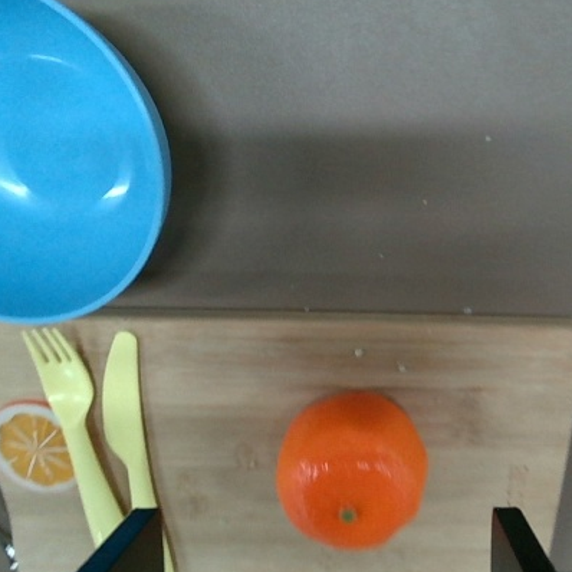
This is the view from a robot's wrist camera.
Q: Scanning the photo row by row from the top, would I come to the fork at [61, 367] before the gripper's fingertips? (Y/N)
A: Y
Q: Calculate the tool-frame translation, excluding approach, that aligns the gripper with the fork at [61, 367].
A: left: 14.6 cm; up: 2.2 cm
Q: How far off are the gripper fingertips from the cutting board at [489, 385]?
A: 14.9 cm
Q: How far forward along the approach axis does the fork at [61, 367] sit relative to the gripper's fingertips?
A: 12.2 cm
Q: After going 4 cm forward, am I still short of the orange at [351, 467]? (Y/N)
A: Y
